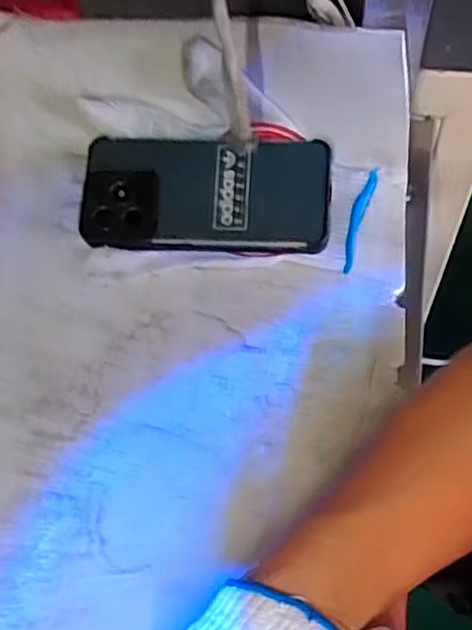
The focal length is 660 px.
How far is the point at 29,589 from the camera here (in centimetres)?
37.2

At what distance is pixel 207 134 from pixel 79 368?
185mm

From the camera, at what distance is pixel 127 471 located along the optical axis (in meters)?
0.404

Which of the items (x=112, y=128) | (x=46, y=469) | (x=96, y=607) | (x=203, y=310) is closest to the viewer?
(x=96, y=607)

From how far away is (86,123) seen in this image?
1.656 feet

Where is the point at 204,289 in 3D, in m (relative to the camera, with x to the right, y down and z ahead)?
(-0.020, -0.014, 0.455)

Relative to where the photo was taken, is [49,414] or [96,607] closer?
[96,607]

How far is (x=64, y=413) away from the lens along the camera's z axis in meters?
0.421

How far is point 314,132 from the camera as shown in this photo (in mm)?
483

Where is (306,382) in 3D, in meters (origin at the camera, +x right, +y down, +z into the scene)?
(0.045, 0.044, 0.417)

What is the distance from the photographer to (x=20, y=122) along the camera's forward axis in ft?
1.660

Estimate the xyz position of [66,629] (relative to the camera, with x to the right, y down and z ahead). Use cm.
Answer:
(-9.8, 18.0, 36.1)

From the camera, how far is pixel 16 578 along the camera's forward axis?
14.73 inches

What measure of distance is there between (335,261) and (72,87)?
0.714 feet

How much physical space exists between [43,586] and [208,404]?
146 millimetres

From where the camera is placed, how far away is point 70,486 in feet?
1.309

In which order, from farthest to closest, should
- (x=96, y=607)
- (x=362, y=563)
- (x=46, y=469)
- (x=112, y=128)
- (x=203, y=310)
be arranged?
1. (x=112, y=128)
2. (x=203, y=310)
3. (x=46, y=469)
4. (x=96, y=607)
5. (x=362, y=563)

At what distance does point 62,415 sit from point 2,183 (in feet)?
0.574

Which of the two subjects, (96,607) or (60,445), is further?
(60,445)

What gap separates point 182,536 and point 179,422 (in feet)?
0.240

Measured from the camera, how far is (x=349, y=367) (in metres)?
0.424

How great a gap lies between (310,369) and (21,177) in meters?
0.240

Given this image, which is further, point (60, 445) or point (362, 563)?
point (60, 445)
